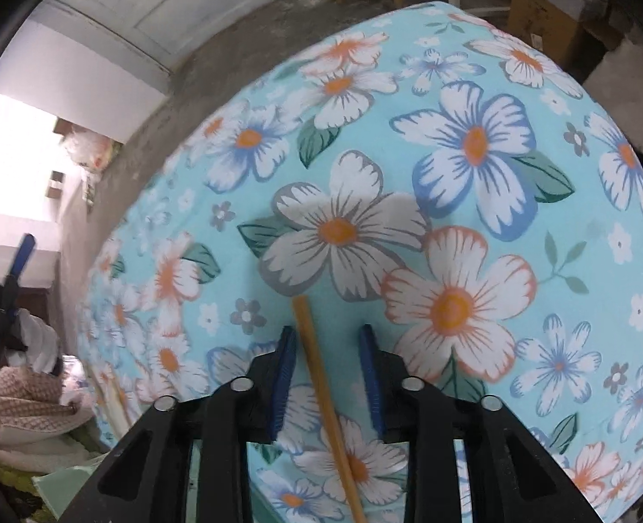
(1) how far away is the surface at column 205, row 168 from the camera in this shot
Answer in centimetres.
Solution: roughly 13.6 centimetres
(2) Looking at this photo, is the surface at column 354, row 83 or the surface at column 211, row 470 farther from where the picture was taken?
Solution: the surface at column 354, row 83
(3) the depth at the surface at column 138, row 264, in centimetres?
Solution: roughly 14.7 centimetres
(4) How far off is the surface at column 491, row 310 from whoever took this picture, in centimetres?
Solution: roughly 7.5 centimetres
